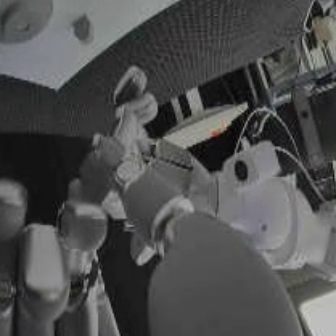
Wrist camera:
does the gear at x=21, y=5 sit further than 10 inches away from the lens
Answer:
No.
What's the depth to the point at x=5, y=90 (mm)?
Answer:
Roughly 238 millimeters.
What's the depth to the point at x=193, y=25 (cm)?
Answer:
Roughly 34.1 centimeters.
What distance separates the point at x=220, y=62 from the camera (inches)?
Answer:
Roughly 21.3 inches.
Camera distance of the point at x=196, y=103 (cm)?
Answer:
Roughly 136.3 centimeters.
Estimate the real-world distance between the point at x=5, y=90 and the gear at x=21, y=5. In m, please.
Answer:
Roughly 0.143 meters.
